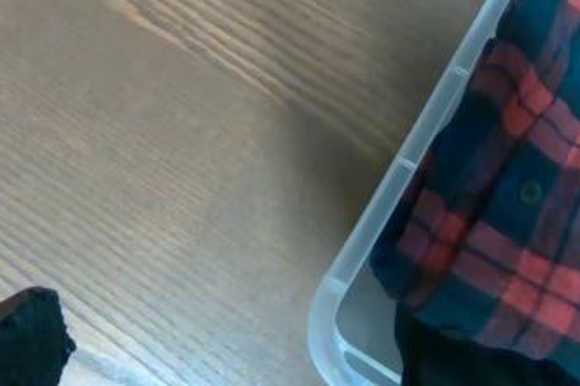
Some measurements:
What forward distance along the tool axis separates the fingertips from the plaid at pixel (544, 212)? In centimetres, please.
about 13.4 cm
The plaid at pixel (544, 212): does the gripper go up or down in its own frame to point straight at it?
down
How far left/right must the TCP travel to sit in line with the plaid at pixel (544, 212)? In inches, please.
3.9 in to the right
